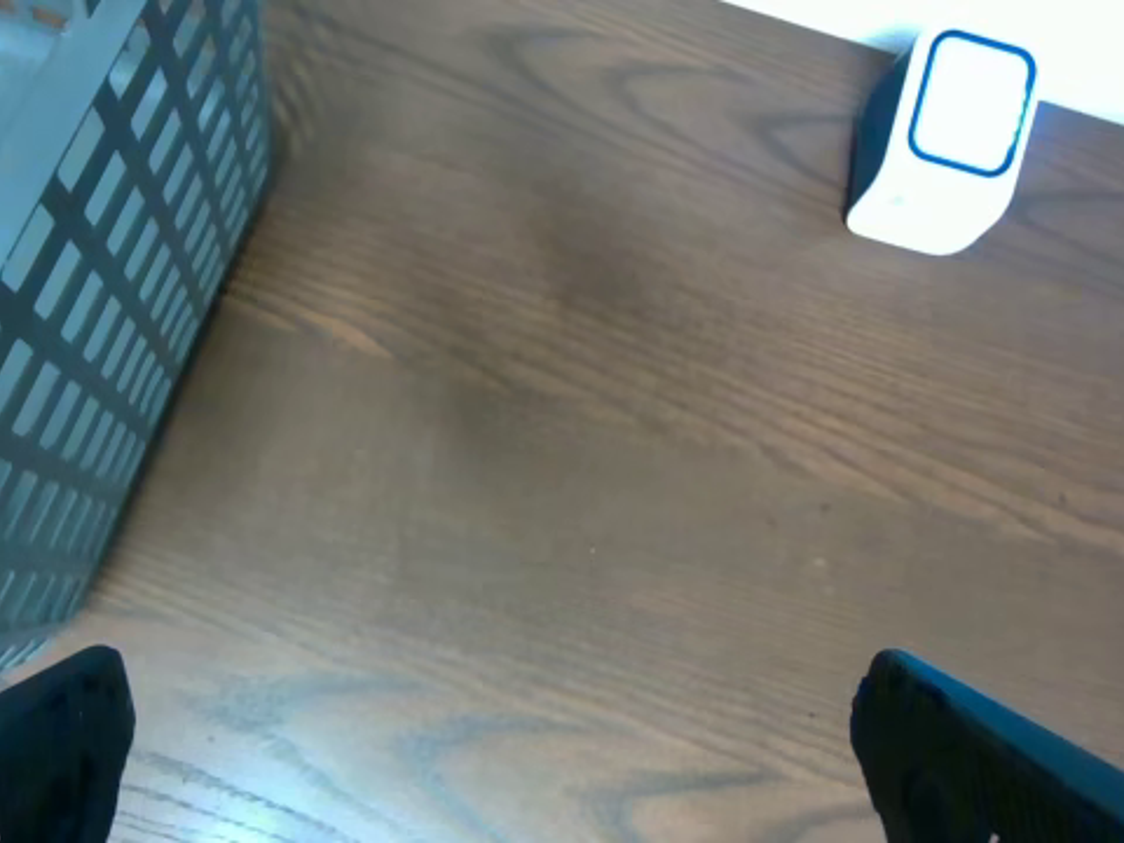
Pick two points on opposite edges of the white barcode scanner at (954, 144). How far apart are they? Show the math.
Real size ~ 10.6 cm
Opposite edges: (861, 119), (1019, 162)
Apparent size = sqrt((1019 - 861)**2 + (162 - 119)**2) = 164 px
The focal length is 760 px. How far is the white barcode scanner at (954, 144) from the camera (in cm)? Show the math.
Depth = focal length * real size / apparent size = 760 * 10.6 / 164 = 49.1 cm
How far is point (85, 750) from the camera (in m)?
0.090
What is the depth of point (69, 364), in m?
0.277
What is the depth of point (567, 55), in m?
0.551
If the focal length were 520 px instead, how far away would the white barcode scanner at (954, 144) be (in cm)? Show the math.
Depth = focal length * real size / apparent size = 520 * 10.6 / 164 = 33.6 cm
